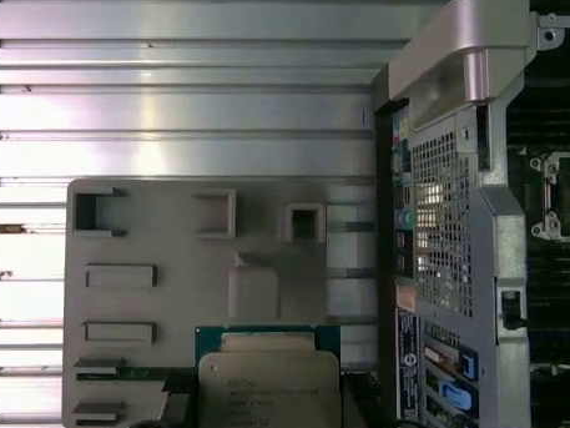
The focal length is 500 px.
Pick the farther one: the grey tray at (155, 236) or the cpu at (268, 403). grey tray
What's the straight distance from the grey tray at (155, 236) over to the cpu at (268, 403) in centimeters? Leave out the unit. 28
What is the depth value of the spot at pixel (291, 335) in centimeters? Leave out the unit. 15
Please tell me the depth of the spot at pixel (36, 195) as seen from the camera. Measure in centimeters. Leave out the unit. 40
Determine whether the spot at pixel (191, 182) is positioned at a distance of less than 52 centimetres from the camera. Yep.
